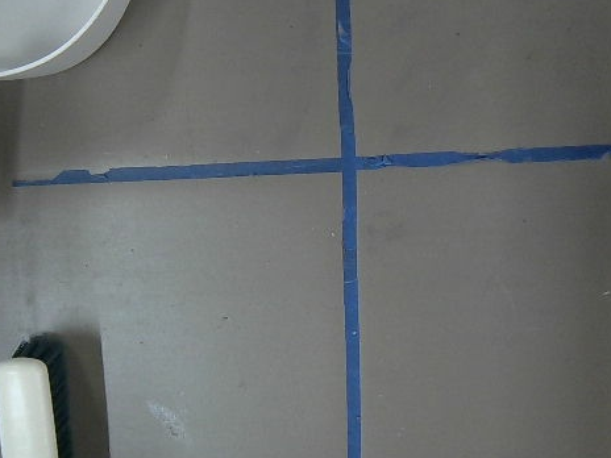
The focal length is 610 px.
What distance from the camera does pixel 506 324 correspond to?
0.450 meters

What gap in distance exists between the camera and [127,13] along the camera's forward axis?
438 mm

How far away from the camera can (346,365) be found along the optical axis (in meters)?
0.453

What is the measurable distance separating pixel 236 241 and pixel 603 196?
0.259 meters

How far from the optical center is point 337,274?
44.9cm

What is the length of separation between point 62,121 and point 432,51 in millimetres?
269

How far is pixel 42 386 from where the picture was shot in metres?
0.410

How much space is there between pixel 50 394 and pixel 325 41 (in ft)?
1.035

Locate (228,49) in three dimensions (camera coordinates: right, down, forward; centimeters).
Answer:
(-5.5, -12.7, 43.8)

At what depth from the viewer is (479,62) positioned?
436mm

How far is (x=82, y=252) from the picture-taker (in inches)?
17.71

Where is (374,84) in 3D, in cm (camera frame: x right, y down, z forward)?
(4.8, -10.1, 43.9)

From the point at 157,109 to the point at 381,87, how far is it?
0.160 m

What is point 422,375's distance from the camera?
0.453 meters

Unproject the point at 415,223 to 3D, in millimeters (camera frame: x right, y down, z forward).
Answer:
(78, -4, 445)

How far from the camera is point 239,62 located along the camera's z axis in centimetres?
43.9

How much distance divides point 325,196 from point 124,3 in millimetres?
195

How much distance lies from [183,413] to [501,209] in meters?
0.278
